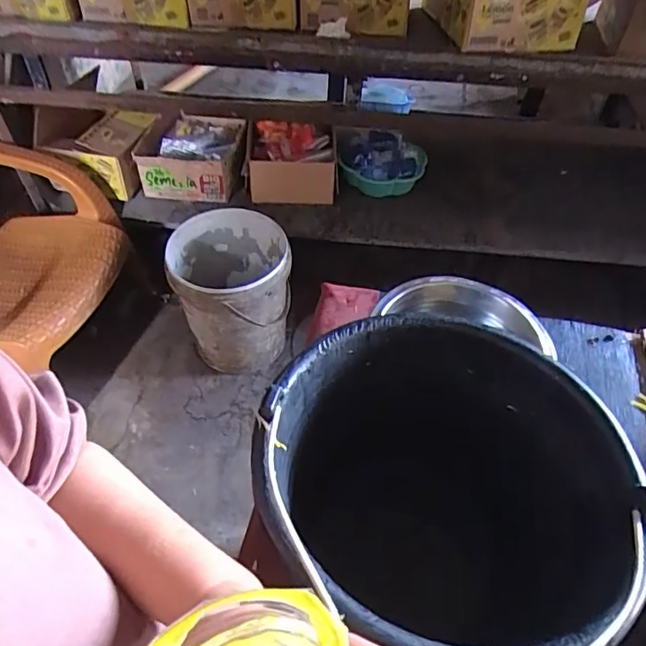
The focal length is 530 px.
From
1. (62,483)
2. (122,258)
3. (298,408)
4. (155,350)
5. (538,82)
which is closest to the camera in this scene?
(62,483)

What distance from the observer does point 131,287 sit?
1591 millimetres

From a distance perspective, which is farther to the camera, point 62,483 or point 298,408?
point 298,408

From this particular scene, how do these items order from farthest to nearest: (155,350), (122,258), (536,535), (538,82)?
(155,350) → (122,258) → (538,82) → (536,535)

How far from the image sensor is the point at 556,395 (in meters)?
0.44

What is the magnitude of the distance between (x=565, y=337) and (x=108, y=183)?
1.22 meters

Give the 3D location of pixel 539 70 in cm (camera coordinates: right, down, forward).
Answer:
(46.7, -54.5, 113.8)

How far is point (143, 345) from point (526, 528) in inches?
47.98

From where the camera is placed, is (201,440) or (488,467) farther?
(201,440)

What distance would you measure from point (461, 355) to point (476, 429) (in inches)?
3.34

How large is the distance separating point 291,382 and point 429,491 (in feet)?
0.72

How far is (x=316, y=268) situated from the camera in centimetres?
190.5

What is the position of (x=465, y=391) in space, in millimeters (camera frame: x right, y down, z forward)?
(132, 63, 489)

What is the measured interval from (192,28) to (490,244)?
90.7 centimetres

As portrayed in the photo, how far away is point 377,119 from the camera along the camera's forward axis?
1.27m

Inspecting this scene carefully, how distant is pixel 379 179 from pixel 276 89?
1.24m

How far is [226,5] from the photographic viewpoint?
1.14 metres

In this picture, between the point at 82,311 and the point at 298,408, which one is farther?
the point at 82,311

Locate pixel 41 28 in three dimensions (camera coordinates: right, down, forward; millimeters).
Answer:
(-617, -646, 1155)

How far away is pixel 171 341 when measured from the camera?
4.920 ft

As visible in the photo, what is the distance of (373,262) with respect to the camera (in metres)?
1.78

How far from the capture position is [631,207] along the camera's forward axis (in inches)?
55.22

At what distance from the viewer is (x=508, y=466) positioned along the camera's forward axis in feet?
1.65
